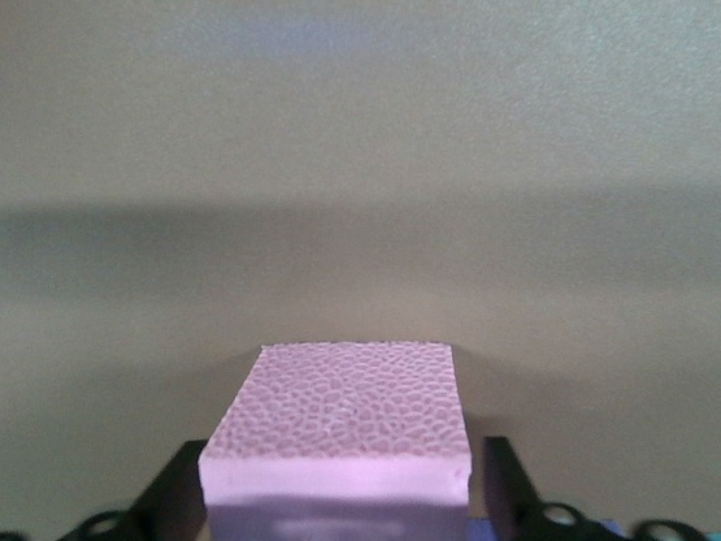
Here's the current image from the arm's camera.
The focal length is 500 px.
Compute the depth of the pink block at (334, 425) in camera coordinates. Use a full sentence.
The z-distance from the camera to the pink block at (334, 425) is 0.118 meters.
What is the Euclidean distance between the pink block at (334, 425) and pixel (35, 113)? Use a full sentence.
Measured in 3D, the distance from the pink block at (334, 425) to pixel (35, 113) is 0.130 meters.
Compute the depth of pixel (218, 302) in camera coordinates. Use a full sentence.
From the viewpoint of this photo, pixel (218, 302) is 0.165 meters away.
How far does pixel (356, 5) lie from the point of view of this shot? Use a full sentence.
Pixel (356, 5) has a depth from the camera of 0.138 meters.
